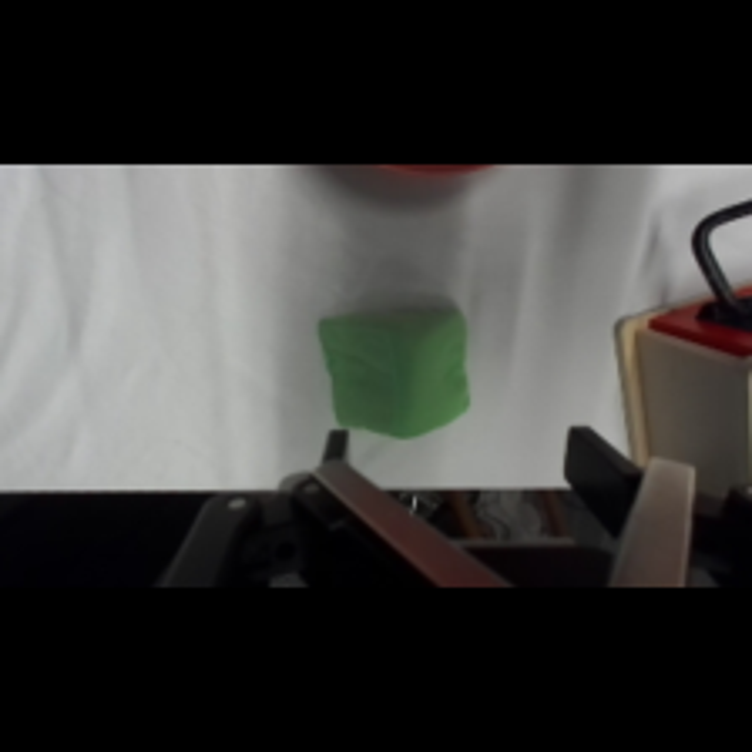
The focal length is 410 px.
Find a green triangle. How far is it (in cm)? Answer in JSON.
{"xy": [397, 370], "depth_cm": 25.5}
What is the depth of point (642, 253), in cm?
27.7
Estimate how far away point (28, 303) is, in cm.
27.0
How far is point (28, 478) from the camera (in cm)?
30.9
